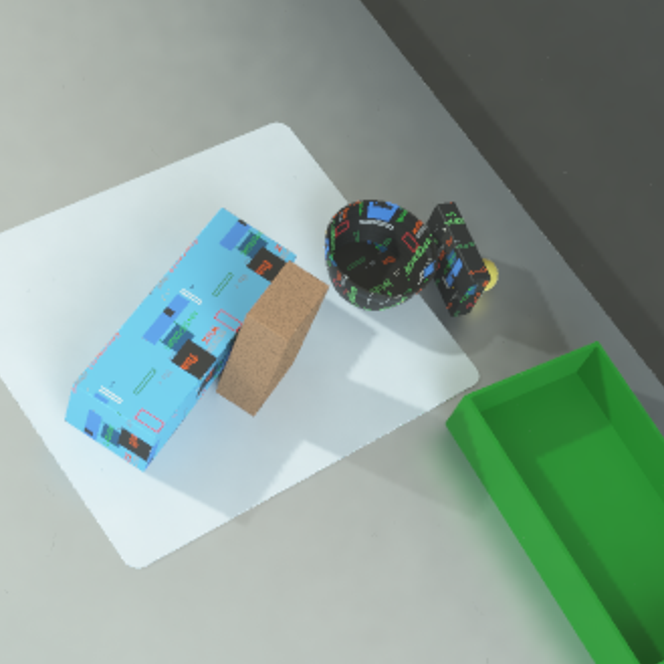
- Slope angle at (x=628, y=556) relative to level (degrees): 0
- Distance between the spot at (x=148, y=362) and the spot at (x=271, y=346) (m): 0.093
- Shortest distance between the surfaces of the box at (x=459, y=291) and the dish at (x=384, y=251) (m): 0.010
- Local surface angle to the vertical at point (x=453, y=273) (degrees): 0
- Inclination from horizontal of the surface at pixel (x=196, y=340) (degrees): 0
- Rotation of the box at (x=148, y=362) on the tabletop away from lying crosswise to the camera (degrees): 60
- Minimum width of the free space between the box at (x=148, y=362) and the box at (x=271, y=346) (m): 0.006
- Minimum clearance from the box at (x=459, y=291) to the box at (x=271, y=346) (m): 0.153
